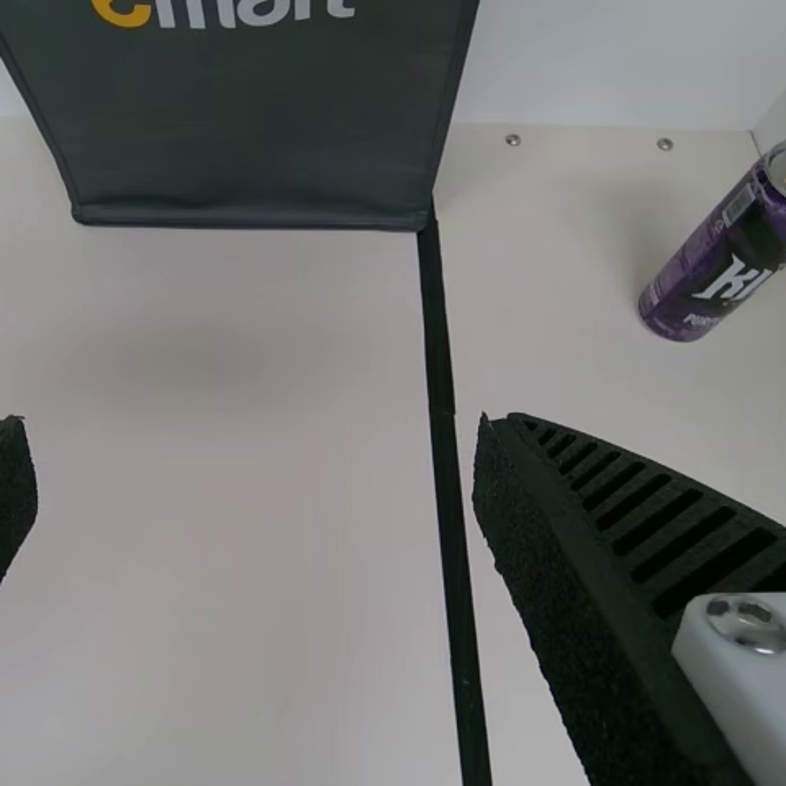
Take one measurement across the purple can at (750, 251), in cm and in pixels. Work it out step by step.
Actual span ≈ 5.3 cm
Opposite edges: (713, 213), (773, 274)
Apparent span = √((773 − 713)² + (274 − 213)²) = 86 px
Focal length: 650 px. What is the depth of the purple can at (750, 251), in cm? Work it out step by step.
Depth = focal length × actual span ÷ apparent span = 650 × 5.3 ÷ 86 = 40.1 cm
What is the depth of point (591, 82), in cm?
55.6
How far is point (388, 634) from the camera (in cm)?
40.6
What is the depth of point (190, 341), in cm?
49.3
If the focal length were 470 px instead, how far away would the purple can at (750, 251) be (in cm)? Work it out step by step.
Depth = focal length × actual span ÷ apparent span = 470 × 5.3 ÷ 86 = 29.0 cm
